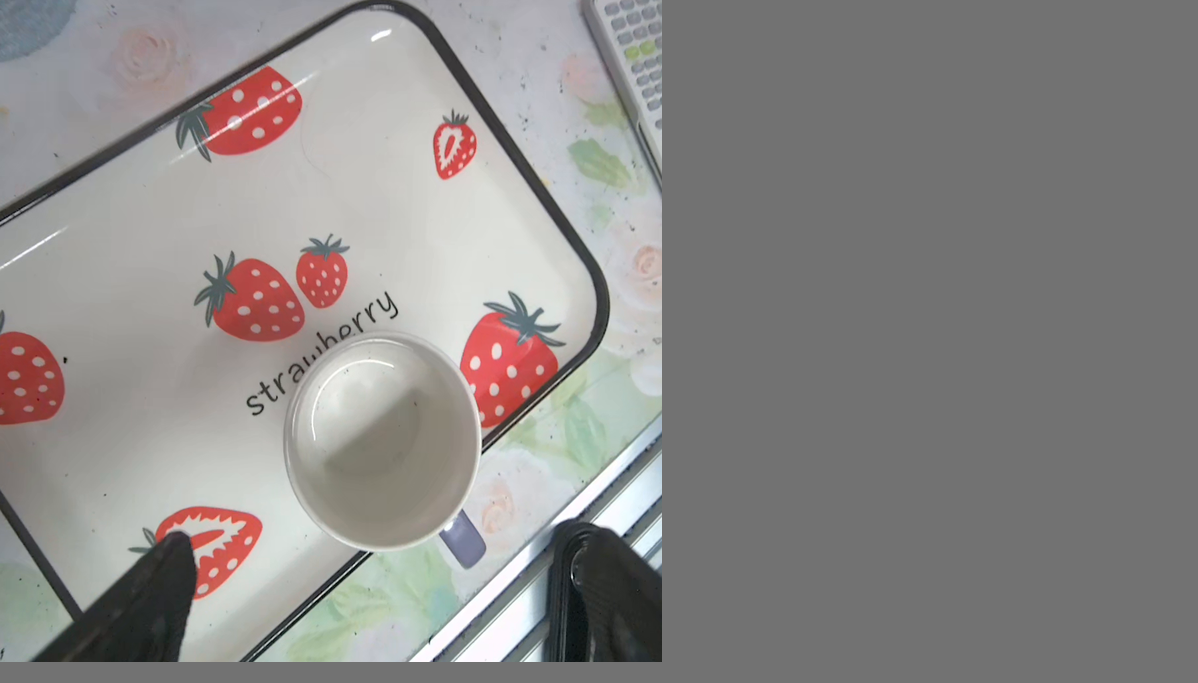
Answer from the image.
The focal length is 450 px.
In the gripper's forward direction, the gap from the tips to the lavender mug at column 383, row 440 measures fifteen centimetres.
